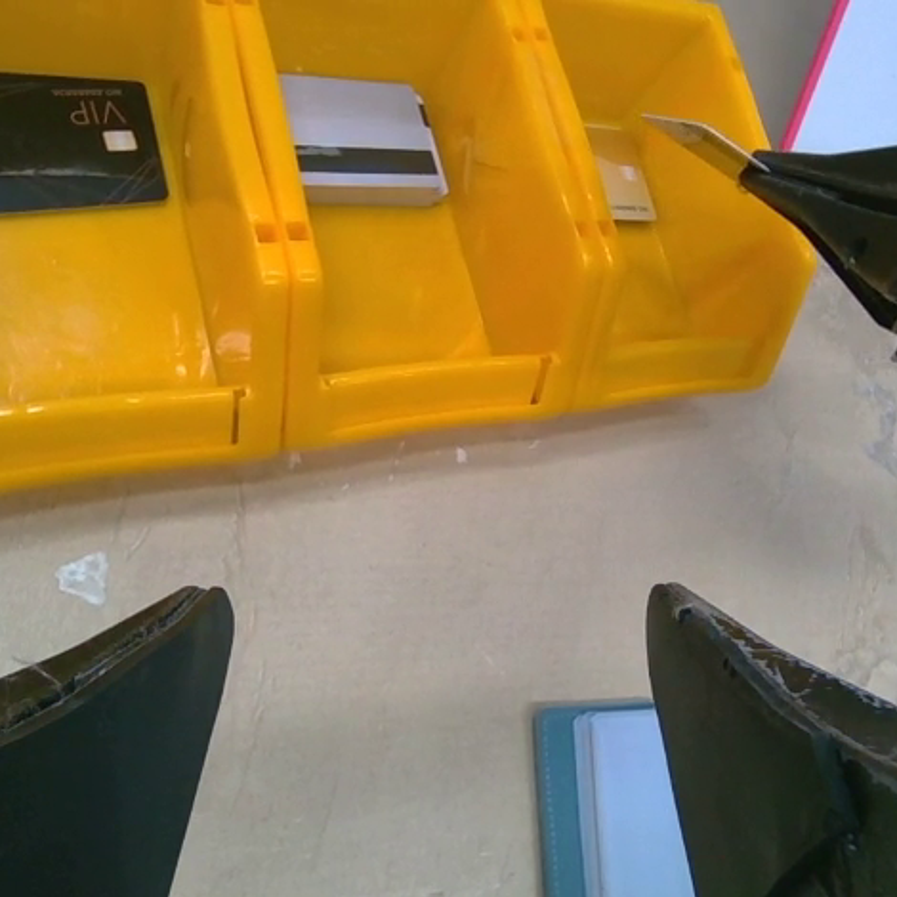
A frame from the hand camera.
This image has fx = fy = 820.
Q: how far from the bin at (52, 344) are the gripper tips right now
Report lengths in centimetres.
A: The bin at (52, 344) sits 21.0 centimetres from the gripper's fingertips.
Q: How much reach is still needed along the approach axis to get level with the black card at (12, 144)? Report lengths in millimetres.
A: The fingertips would come level with the black card at (12, 144) after a forward move of 206 millimetres.
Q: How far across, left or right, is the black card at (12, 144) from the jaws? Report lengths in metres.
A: Centering the tool tip on the black card at (12, 144) calls for a sideways translation of 0.162 metres left.
